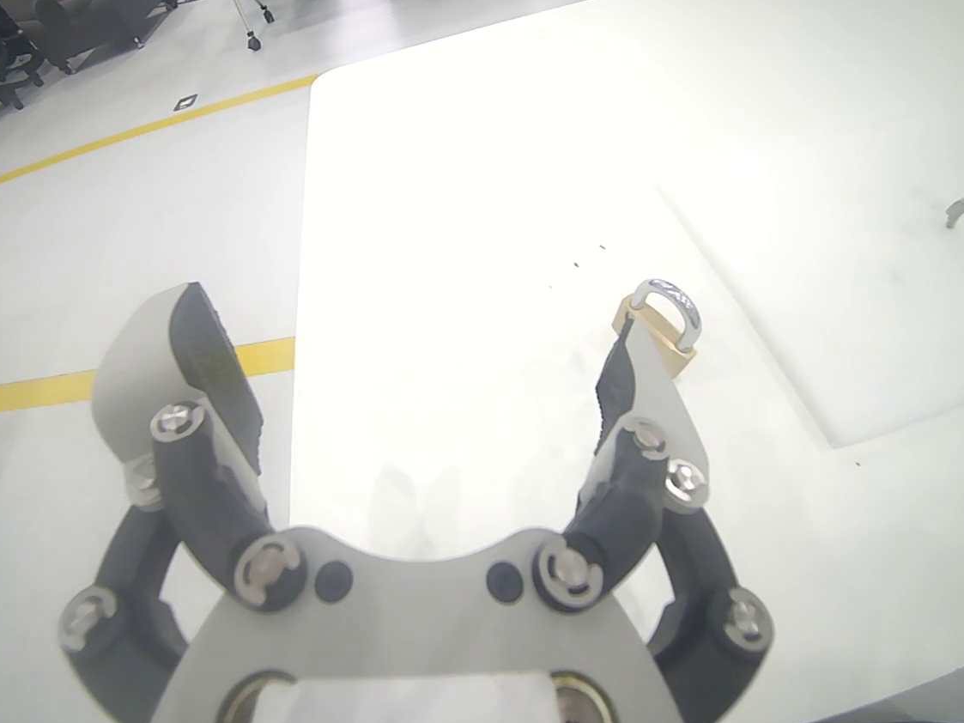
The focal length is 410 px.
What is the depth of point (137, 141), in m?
2.111
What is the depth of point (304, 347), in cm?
29.5
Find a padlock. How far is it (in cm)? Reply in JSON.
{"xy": [676, 346], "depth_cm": 20.9}
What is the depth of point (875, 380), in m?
0.201
